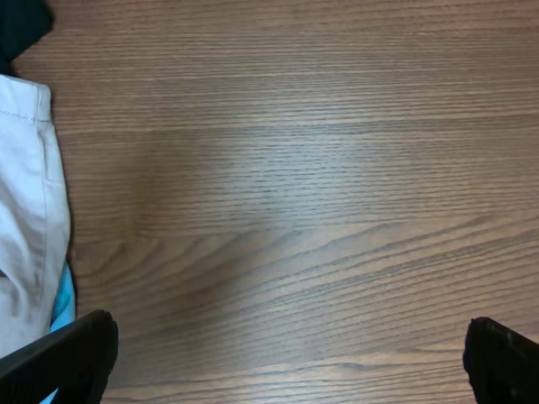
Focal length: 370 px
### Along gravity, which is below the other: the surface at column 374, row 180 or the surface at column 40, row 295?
surface at column 374, row 180

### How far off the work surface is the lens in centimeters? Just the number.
31.5

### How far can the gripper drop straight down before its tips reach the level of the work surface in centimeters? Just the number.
22.2

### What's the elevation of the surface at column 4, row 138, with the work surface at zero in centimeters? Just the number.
2.2

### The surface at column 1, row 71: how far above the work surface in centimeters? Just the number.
1.7

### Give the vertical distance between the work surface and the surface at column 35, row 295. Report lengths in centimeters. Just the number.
4.1

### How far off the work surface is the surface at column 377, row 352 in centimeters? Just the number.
0.0

